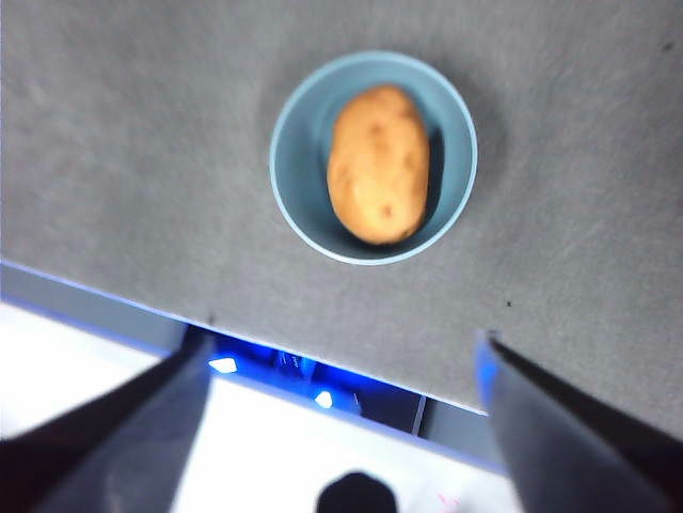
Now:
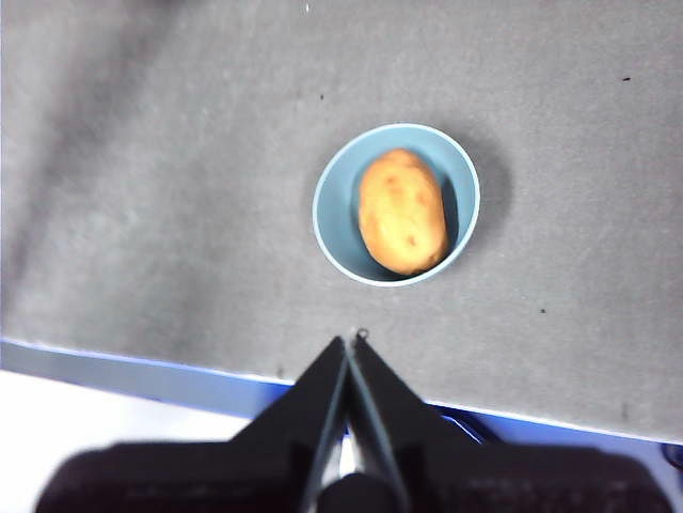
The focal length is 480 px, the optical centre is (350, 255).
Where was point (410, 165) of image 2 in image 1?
[403, 113]
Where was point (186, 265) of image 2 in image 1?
[104, 171]
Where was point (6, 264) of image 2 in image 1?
out of view
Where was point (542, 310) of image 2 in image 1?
[508, 303]
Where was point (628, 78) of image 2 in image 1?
[669, 47]
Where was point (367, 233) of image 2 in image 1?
[336, 188]
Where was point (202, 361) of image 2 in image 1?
[119, 290]
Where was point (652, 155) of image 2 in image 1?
[670, 151]
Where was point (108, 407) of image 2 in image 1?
[6, 320]
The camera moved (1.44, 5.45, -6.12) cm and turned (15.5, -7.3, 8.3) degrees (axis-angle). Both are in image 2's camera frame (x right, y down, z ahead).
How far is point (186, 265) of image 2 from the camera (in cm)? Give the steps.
Same point in image 1: (104, 171)
Lens distortion: small
With the camera's turn undone = (104, 171) rotated by (-15.5, 7.3, -8.3) degrees = (177, 333)
Shift in y = 333 - 265 = 68 px
Pixels from centre = 333 - 255 = 78 px
Depth = (focal length * move down - pixels from centre * move ahead) / shift = (480 * 5.45 - 78 * (-6.12)) / 68 = (2616 - (-477.36)) / 68 = 3093.36 / 68 = 45.5 cm
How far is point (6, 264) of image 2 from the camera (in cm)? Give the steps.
Same point in image 1: out of view, so can't triangulate
Estimated depth ≈ 53.2 cm
